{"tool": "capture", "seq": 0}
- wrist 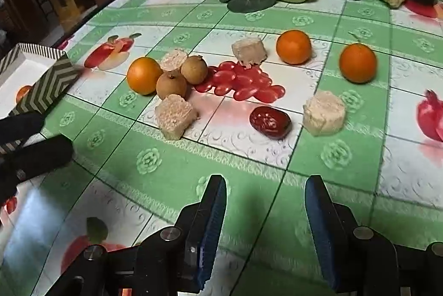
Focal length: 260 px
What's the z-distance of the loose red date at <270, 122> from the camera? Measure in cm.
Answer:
17.1 centimeters
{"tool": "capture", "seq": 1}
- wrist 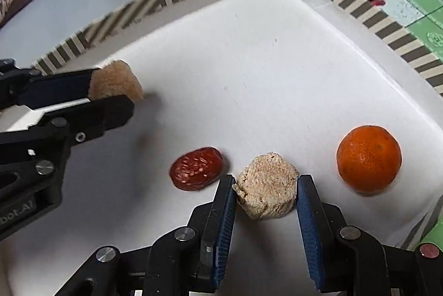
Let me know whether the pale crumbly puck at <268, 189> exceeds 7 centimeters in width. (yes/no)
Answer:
No
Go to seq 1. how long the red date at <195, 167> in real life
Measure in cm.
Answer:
3.0 centimeters
